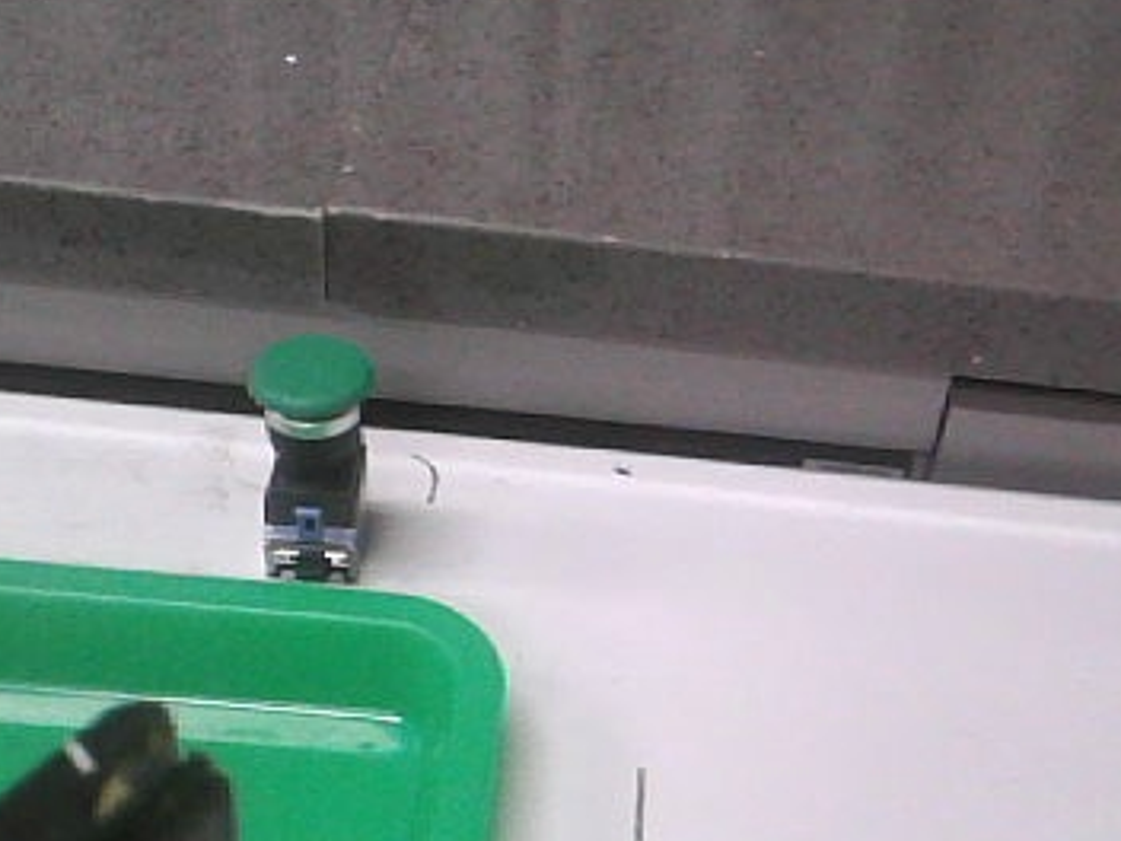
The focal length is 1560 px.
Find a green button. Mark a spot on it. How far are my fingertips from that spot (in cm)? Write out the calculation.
Where the fingertips would meet: at (692, 804), depth ≈ 11.7 cm
Green button: at (304, 377), depth ≈ 48.3 cm
Forward = object depth - fingertip depth = 48.3 - 11.7 = 36.6 cm
Right of the fingertips ≈ -11.0 cm
Down from the fingertips ≈ -3.1 cm
Straight-line distance = √(forward² + right² + down²) = √(36.6² + (-11.0)² + (-3.1)²) = 38.3 cm
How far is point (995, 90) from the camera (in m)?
0.657
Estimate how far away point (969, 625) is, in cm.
52.8
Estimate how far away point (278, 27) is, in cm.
64.0
